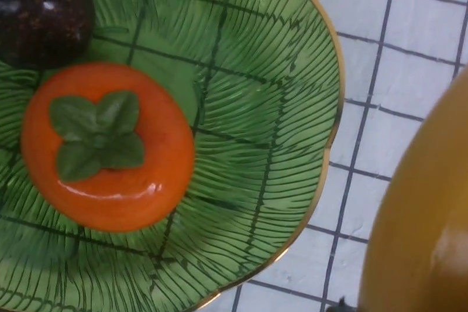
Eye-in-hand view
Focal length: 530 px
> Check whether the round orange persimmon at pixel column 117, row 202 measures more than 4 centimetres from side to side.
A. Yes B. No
A
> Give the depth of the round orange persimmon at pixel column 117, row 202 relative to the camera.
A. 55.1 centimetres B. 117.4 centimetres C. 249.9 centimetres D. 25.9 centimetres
D
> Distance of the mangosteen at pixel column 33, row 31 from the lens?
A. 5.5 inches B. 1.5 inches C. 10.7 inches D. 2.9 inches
C
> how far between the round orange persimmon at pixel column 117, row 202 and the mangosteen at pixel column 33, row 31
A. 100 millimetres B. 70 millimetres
A
